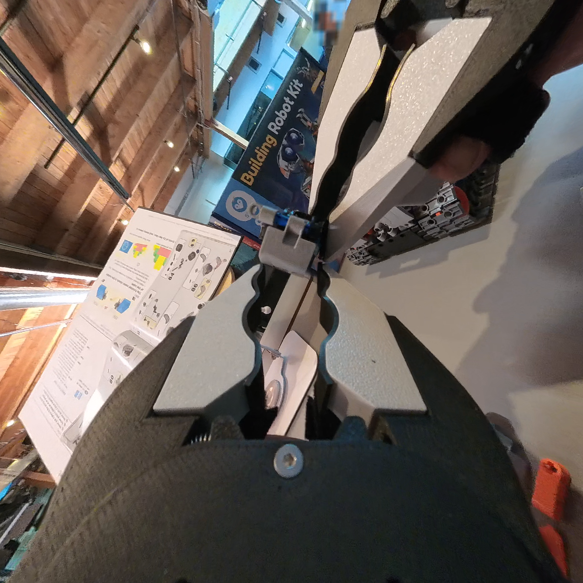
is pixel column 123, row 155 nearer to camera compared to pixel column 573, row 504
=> No
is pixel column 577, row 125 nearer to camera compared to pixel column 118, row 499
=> No
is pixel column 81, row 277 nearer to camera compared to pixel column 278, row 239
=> No
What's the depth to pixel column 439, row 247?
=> About 9.6 inches
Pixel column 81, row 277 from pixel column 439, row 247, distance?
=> About 175.6 inches
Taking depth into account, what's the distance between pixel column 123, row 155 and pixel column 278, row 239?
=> About 237.1 inches
